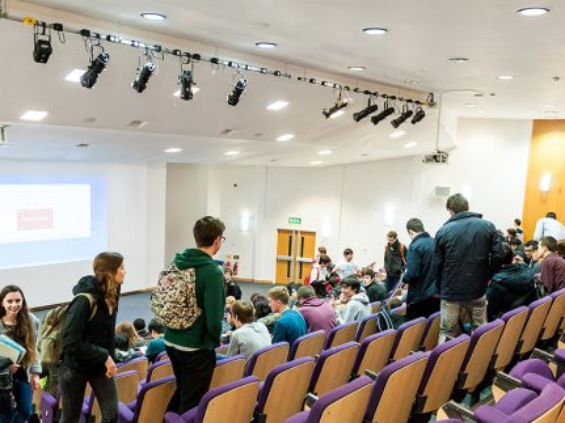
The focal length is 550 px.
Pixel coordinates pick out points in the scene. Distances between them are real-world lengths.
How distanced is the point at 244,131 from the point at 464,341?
22.1 ft

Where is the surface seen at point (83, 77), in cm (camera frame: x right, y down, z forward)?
(-186, -125, 512)

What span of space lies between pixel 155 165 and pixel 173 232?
122 inches

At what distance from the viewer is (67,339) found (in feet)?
9.86

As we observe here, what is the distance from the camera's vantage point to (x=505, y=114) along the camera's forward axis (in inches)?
499

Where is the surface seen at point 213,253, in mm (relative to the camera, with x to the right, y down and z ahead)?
(-394, 238, 3106)

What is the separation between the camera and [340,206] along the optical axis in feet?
53.0

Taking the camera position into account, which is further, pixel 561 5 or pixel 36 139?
pixel 36 139

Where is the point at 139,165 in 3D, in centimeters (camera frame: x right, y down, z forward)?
(-354, -114, 1358)

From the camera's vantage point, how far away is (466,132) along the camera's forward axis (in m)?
14.3

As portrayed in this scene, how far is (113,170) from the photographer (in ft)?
42.8

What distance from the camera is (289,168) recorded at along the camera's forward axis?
16717 mm

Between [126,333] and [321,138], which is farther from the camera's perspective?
[321,138]

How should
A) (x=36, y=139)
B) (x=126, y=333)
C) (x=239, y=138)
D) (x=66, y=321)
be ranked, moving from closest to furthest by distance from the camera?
(x=66, y=321) → (x=126, y=333) → (x=36, y=139) → (x=239, y=138)

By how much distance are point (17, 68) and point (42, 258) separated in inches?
298

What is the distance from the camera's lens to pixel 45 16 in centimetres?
478

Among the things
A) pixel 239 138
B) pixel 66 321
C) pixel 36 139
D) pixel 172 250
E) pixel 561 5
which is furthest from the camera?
pixel 172 250

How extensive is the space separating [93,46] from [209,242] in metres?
3.12

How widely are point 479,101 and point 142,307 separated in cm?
862

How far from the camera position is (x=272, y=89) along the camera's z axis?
7.54m

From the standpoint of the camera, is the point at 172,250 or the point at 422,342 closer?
the point at 422,342

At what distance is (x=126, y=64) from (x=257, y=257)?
1137cm

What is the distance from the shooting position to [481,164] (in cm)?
1429
